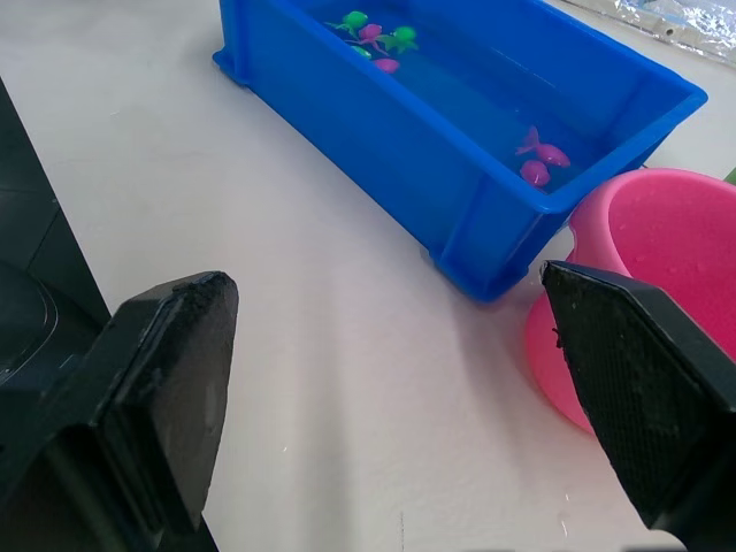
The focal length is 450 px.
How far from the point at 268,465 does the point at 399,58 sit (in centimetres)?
31.4

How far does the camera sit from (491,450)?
0.21 m

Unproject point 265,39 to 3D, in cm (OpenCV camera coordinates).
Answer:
(-6.3, -14.4, 27.6)

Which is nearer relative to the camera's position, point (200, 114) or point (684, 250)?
point (684, 250)

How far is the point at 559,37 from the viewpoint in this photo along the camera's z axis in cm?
31.9

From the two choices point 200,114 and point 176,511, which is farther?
point 200,114

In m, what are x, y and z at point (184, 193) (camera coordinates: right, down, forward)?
(-0.110, -0.048, 0.269)

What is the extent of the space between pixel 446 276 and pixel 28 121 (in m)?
0.28

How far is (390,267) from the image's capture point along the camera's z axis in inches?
10.19

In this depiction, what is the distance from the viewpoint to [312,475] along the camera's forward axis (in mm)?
191

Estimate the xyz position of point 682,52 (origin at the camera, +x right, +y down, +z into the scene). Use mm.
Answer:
(347, -244, 489)

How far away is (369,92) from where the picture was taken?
0.759 feet

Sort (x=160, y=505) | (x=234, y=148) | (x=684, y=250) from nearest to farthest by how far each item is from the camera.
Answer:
(x=160, y=505), (x=684, y=250), (x=234, y=148)

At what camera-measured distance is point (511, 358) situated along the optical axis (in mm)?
235

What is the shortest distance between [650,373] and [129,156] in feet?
0.98

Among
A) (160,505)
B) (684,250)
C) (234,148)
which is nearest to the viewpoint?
(160,505)

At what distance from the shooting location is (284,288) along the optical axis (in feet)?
0.79

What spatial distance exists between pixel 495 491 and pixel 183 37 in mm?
389

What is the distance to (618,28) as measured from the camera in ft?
1.65

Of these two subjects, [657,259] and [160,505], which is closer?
[160,505]

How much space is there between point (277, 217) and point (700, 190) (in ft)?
0.71

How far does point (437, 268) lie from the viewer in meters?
0.26

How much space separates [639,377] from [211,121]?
0.31 m
